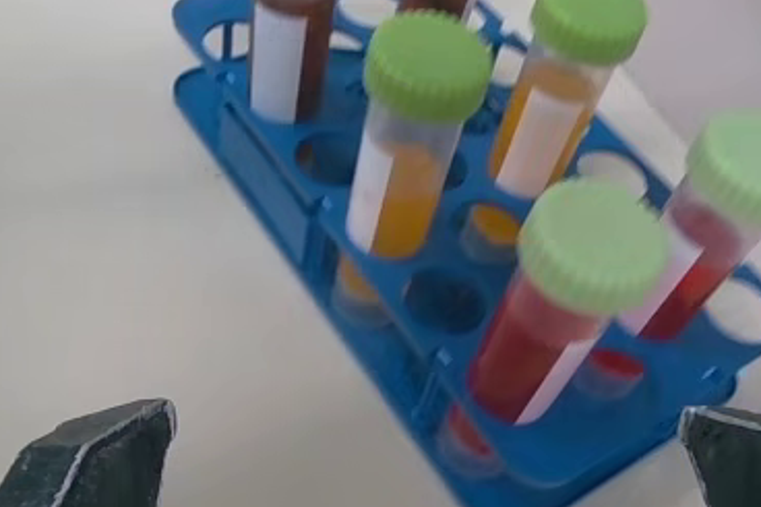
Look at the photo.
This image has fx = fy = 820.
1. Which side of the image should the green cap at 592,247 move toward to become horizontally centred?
left
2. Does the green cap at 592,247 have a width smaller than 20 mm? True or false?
false
